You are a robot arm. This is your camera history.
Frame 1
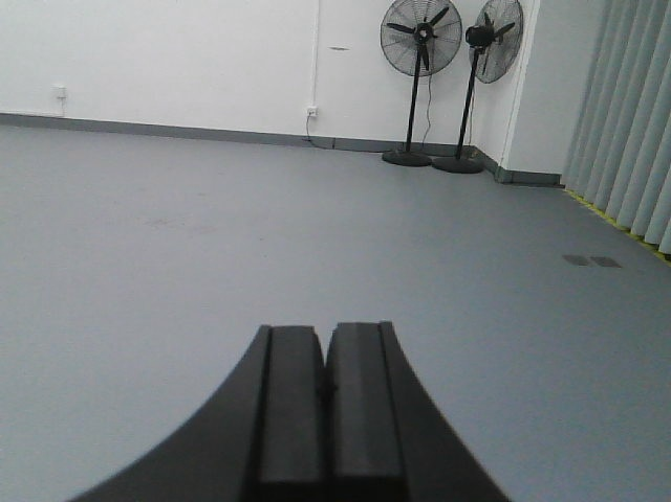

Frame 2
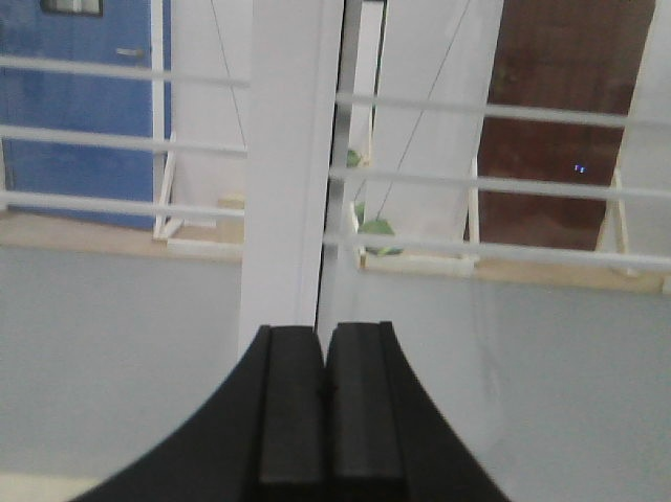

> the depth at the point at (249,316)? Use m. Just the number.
0.53
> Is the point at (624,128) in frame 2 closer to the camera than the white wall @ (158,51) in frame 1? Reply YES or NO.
YES
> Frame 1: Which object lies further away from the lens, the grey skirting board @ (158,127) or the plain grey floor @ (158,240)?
grey skirting board
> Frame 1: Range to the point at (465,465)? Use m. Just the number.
0.09
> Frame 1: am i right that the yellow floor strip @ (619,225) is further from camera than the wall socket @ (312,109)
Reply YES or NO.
NO
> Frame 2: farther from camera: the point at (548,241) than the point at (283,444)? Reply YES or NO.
YES
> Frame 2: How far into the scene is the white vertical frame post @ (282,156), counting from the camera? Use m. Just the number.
0.49
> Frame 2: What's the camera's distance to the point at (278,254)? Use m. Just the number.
0.51
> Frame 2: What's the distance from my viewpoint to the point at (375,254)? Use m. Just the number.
0.52
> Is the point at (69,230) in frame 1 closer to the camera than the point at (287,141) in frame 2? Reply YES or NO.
NO
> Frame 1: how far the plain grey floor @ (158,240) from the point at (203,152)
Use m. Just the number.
1.60
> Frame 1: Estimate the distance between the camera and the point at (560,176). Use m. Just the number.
3.58
